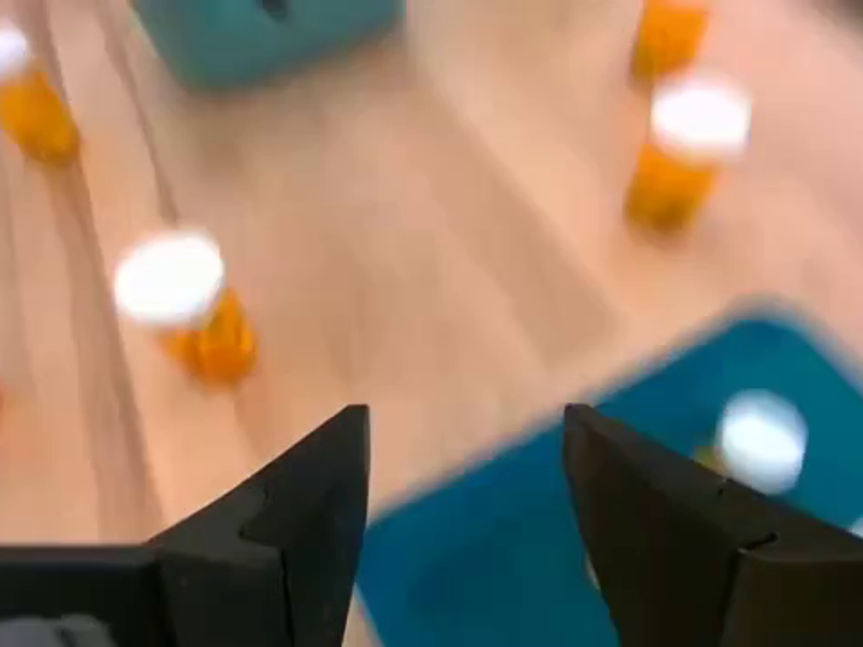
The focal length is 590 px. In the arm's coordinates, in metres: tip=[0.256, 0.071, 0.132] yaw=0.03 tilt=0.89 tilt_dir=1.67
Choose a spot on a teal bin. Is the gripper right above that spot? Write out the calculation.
Teal bin: at (229, 42)
Where the gripper would land: (465, 553)
Offset right in the image ≈ -0.136 m
Offset up in the image ≈ 0.300 m
Image right, in the arm's axes = (cos(yaw), sin(yaw)) = (cos(0.03), sin(0.03)) = (1.000, 0.030)
Image up, in the arm's axes = (-sin(yaw), cos(yaw)) = (-0.030, 1.000)
Move = offset right · image right + offset up · image up = -0.136 · (1.000, 0.030) + 0.300 · (-0.030, 1.000) = (-0.145, 0.296) m
New position = tip + move = (0.256, 0.071) + (-0.145, 0.296) = (0.111, 0.367) m
Distance to move = √((-0.145)² + 0.296²) = 0.330 m
Lined up (within 0.02 m)? 0.330 ≥ 0.02, so no
